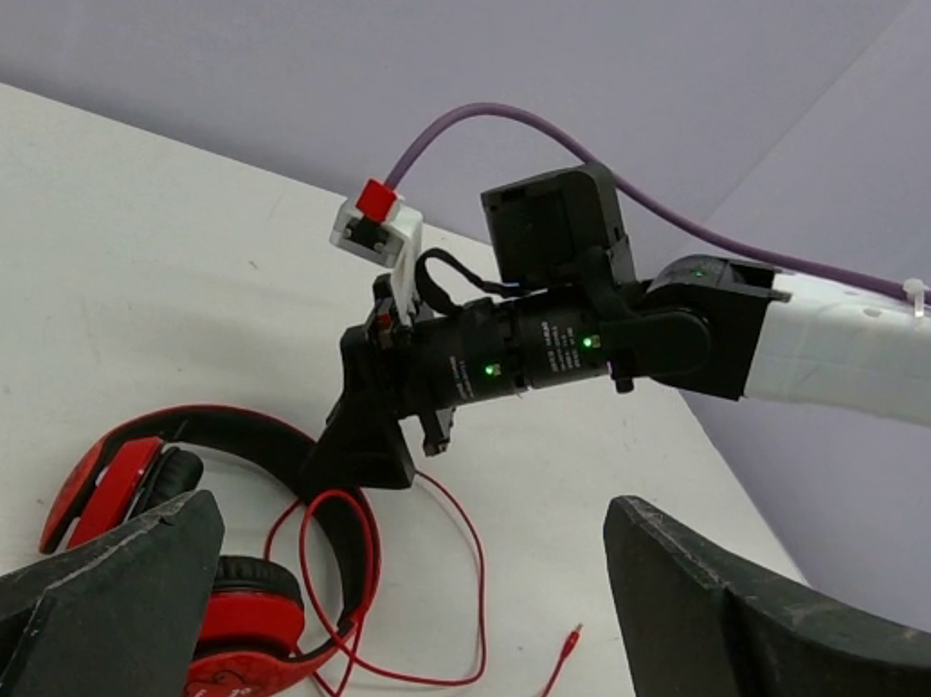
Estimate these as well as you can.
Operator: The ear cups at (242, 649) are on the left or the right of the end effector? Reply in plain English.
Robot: The side of the gripper that the ear cups at (242, 649) is on is the left.
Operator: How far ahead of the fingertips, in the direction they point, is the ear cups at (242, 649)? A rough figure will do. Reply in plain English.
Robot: Looking down the gripper's axis, the fingertips are behind the ear cups at (242, 649) by 42 mm.
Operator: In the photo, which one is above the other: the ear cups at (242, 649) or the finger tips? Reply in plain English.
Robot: The finger tips appear above the ear cups at (242, 649) in the photo.
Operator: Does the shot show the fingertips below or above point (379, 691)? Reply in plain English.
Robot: The fingertips appear above point (379, 691) in the shot.
